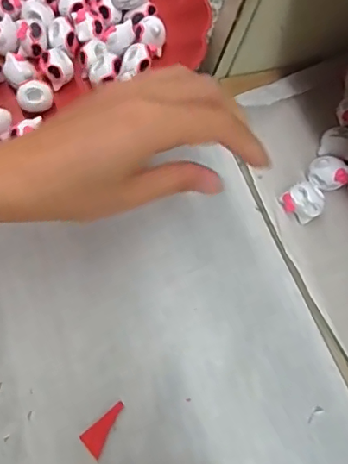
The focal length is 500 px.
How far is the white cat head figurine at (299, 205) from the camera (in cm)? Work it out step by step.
Opposite edges: (286, 213), (319, 189)
Real size ≈ 2.7 cm
Apparent size = √((319 - 286)² + (213 - 189)²) = 41 px
Depth = focal length · real size / apparent size = 500 · 2.7 / 41 = 32.9 cm
